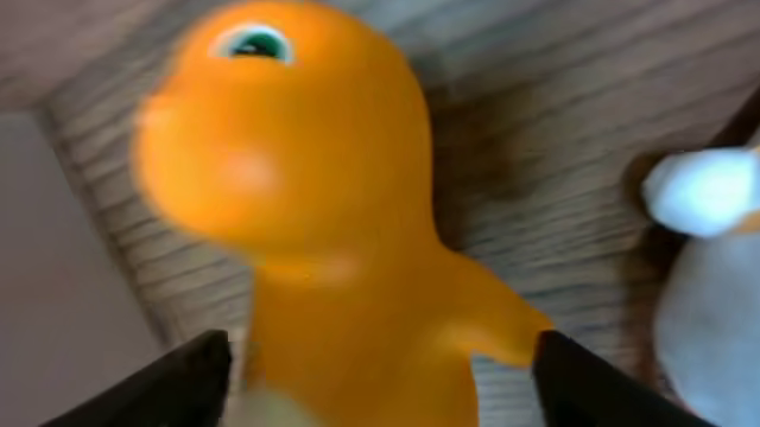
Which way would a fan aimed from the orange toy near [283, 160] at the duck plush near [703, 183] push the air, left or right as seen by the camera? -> Right
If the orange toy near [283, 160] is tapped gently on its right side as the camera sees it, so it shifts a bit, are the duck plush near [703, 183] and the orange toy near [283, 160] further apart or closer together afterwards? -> Further apart
